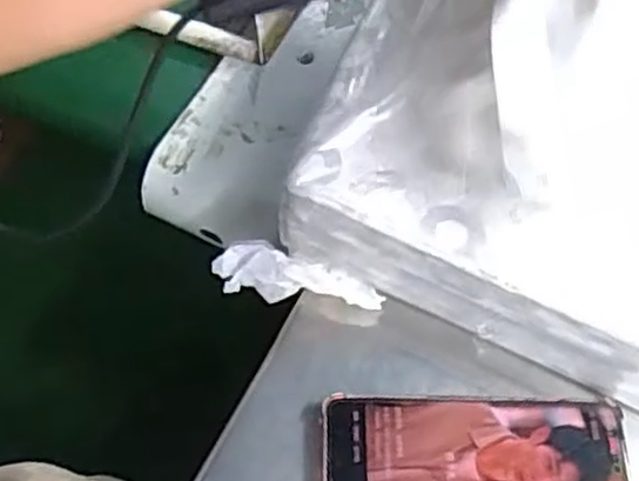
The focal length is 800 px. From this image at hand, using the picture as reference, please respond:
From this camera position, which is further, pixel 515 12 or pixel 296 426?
pixel 296 426

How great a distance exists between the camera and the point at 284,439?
0.440 metres

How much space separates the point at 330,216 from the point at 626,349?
0.172m

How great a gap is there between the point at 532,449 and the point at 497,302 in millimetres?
81

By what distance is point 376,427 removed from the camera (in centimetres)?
42.6

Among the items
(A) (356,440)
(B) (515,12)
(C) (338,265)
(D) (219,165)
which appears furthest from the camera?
(D) (219,165)

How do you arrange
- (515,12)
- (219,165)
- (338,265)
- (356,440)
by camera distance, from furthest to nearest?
1. (219,165)
2. (338,265)
3. (356,440)
4. (515,12)

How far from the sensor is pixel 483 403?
435 millimetres

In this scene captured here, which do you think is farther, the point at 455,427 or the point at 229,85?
the point at 229,85

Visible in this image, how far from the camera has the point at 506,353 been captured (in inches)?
18.32

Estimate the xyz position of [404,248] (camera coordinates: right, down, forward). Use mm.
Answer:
(46, 5, 434)

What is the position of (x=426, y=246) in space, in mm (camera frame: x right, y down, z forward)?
(57, 3, 424)

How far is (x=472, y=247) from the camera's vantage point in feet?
1.395

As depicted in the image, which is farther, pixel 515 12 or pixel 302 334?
pixel 302 334

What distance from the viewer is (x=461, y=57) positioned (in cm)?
43.2

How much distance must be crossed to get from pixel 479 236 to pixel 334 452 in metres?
0.138

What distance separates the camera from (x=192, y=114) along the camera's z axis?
0.638 meters

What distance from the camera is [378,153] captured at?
0.444 meters

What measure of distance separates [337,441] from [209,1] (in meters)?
0.234

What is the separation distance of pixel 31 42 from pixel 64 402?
3.533 ft

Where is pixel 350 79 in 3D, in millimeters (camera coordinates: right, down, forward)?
(19, -97, 486)

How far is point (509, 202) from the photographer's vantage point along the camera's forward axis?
1.429 feet

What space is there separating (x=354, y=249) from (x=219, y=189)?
0.180 meters
